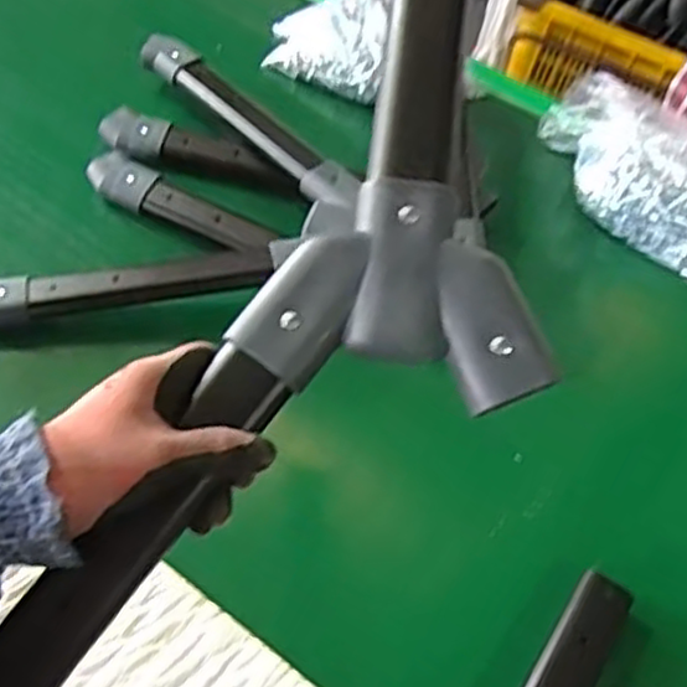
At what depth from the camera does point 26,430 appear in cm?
40.3

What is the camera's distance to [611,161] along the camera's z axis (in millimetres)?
990

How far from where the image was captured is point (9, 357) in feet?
2.695

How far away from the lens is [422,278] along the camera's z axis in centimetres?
46.5

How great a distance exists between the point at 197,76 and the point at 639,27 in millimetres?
1060

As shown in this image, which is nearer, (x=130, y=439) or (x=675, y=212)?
(x=130, y=439)

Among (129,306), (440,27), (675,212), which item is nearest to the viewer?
(440,27)

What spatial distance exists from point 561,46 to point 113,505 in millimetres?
1649

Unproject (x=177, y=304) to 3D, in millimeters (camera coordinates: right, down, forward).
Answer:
(-166, -38, 831)

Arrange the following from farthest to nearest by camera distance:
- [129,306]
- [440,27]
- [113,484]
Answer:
[129,306] → [440,27] → [113,484]

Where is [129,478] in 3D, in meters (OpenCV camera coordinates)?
(-0.105, 0.066, 0.406)

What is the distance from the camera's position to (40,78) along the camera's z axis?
1.085 meters

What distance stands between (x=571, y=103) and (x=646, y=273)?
235mm

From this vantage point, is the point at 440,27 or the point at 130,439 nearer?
the point at 130,439

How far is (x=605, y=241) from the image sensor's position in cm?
103.5

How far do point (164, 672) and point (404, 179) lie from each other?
42.5cm

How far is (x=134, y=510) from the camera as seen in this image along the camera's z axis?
1.370 feet

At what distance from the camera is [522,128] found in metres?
1.116

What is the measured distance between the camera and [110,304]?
2.739ft

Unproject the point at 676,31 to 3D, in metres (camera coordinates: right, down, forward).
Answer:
(0.621, -0.587, 1.698)

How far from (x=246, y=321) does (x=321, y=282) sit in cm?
4.6

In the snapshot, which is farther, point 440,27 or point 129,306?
point 129,306

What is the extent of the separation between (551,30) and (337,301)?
1.516 meters
